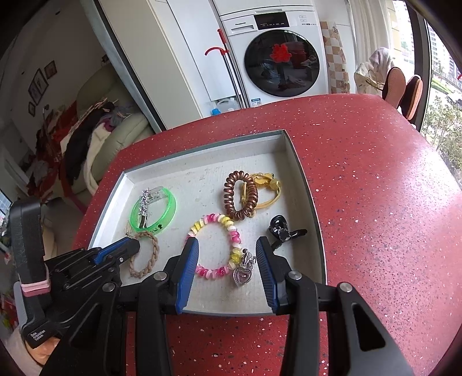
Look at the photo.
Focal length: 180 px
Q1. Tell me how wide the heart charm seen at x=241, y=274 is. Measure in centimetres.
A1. About 1.7 cm across.

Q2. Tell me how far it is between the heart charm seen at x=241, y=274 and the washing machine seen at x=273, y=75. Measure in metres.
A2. It comes to 1.190 m.

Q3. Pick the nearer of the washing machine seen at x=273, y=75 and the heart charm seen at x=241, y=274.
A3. The heart charm is nearer.

